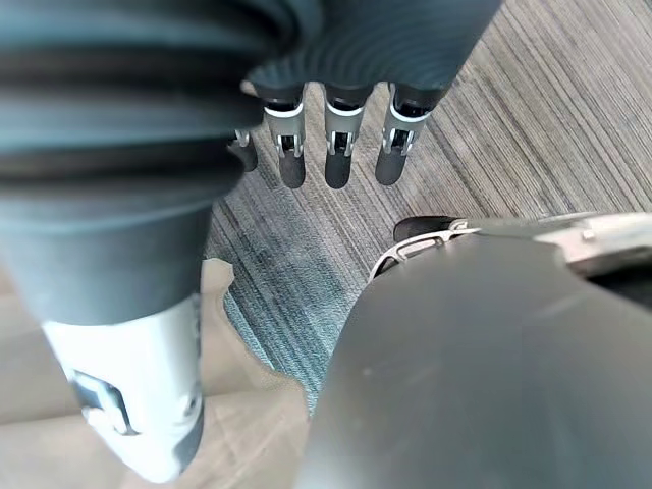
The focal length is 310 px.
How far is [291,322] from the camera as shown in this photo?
635 mm

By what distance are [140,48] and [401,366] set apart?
129 millimetres

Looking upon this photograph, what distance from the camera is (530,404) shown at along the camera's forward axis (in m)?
0.09

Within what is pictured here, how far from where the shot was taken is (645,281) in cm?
15.4

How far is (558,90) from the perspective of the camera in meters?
0.51

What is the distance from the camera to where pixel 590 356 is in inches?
3.99

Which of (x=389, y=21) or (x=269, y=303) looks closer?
(x=389, y=21)

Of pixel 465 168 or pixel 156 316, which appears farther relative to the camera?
pixel 465 168

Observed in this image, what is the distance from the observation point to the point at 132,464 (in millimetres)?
89

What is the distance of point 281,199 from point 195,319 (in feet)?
1.90

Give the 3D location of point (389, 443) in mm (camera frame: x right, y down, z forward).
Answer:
(24, 63, 103)

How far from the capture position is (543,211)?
52.1 centimetres

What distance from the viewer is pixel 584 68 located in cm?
50.0

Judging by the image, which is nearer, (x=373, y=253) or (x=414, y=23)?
(x=414, y=23)

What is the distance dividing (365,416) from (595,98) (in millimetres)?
663

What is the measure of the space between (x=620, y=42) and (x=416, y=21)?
27.75 inches

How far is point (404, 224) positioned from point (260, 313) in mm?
344

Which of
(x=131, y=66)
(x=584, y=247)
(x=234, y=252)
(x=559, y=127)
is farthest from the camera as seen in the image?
(x=234, y=252)

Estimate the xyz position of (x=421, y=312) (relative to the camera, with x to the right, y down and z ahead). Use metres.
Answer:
(0.051, 0.028, 0.151)

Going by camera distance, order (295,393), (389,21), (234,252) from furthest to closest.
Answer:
(234,252), (295,393), (389,21)

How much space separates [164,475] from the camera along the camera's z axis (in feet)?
0.32

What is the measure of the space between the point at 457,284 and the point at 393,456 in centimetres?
9.1

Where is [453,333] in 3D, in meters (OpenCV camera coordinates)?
(0.058, 0.033, 0.132)
